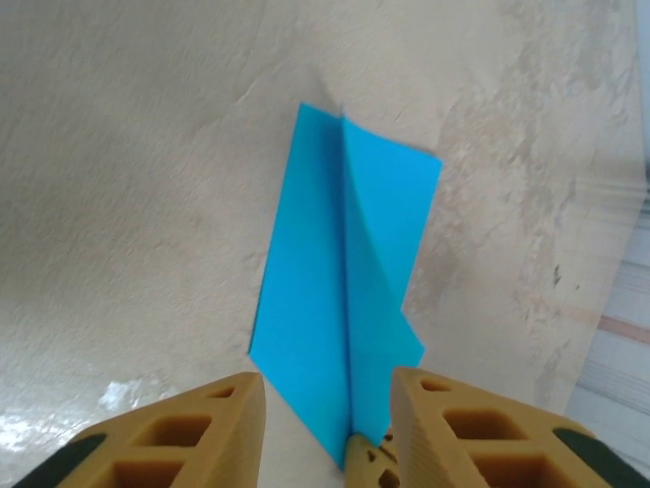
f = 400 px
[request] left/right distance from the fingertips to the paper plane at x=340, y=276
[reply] Right by 0.3 inches.
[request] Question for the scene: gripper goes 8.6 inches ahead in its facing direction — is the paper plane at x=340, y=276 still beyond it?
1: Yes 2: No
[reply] 2
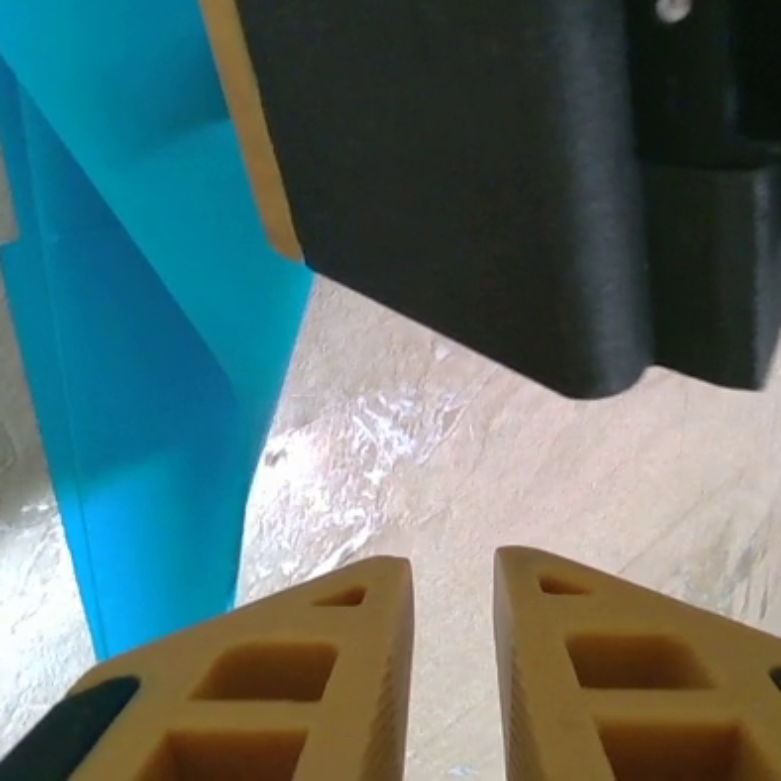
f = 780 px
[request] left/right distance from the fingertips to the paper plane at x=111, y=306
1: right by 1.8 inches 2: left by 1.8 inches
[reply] 2
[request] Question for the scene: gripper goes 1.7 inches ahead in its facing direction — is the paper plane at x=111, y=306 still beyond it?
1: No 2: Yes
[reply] 1
